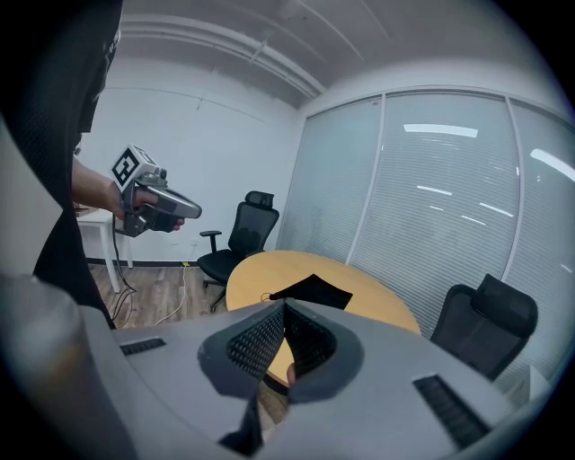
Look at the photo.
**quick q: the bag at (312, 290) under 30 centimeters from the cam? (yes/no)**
no

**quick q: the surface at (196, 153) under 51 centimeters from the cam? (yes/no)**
no

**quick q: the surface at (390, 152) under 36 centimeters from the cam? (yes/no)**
no

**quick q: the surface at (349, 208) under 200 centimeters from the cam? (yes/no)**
yes

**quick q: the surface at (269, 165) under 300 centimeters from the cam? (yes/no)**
yes

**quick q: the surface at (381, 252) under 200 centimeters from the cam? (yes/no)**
yes

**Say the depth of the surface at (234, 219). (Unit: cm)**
165.1

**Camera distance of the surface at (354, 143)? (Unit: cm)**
107.2

